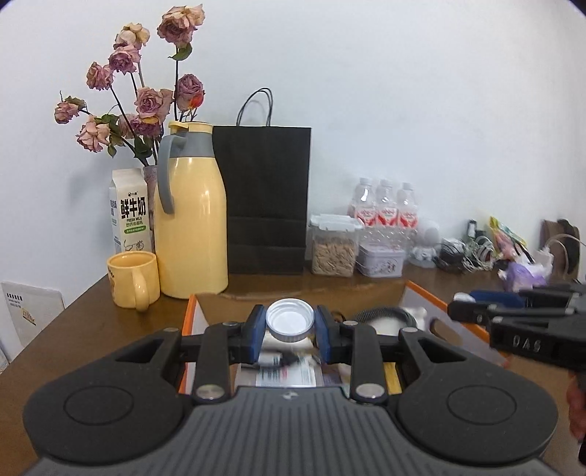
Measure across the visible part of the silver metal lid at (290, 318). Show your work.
Physical span ≈ 2.3 cm
Opposite edges: (290, 298), (290, 342)
Span in pixels = 342 - 298 = 44 px
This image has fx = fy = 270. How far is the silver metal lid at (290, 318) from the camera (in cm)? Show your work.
Depth = focal length × physical span / span in pixels = 270 × 2.3 / 44 = 14.1 cm
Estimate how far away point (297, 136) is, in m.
0.544
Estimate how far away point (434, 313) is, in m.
0.340
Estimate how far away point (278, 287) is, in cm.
54.9
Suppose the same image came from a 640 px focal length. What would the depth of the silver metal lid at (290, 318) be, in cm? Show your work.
Depth = focal length × physical span / span in pixels = 640 × 2.3 / 44 = 33.5 cm
